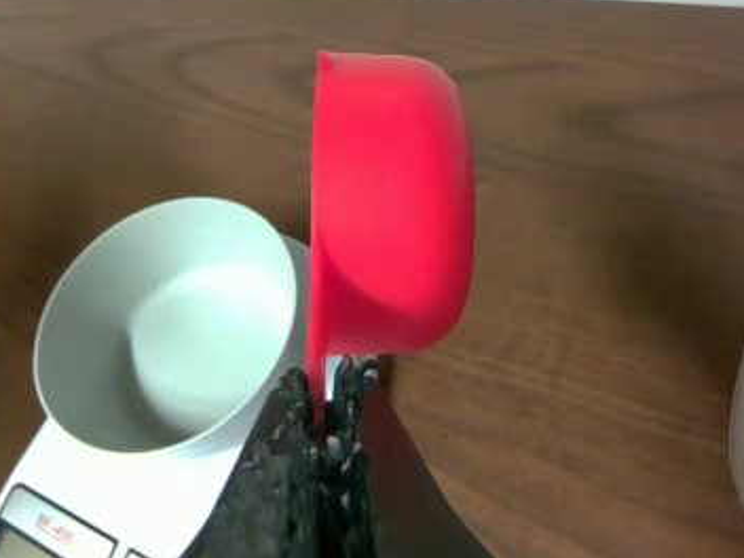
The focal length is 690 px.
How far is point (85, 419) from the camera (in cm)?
28.6
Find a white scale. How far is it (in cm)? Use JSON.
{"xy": [98, 514], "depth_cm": 31.1}
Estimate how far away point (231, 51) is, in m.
0.529
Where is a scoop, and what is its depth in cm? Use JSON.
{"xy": [389, 258], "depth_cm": 9.2}
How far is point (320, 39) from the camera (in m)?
0.508
